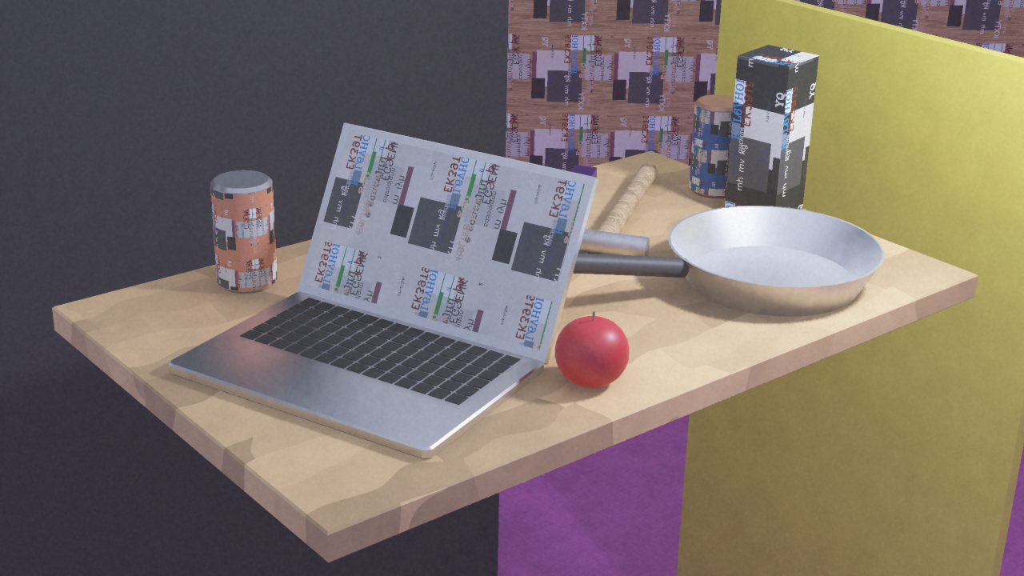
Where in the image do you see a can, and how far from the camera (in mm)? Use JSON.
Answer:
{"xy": [244, 231], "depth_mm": 1583}

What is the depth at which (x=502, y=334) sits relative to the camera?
1479mm

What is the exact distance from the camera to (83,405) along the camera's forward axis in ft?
6.673

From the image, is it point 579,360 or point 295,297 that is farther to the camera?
point 295,297

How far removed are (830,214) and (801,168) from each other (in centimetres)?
21.3

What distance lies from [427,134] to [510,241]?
803 millimetres

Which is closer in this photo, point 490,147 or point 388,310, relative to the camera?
point 388,310

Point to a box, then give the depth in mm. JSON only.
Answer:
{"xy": [771, 127], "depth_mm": 1784}

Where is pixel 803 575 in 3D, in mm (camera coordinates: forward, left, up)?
(2248, -442, -436)

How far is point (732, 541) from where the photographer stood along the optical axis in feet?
7.734

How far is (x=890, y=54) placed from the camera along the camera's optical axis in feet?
6.194

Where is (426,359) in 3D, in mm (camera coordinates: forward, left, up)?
(1452, 84, -70)

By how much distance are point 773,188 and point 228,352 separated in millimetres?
717

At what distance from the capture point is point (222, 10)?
196.8 cm

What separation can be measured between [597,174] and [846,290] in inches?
19.82

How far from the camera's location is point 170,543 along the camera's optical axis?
220.8 centimetres

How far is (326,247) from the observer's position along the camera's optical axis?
158.8 centimetres

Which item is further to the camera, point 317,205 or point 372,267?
point 317,205

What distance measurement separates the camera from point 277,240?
214.8 cm
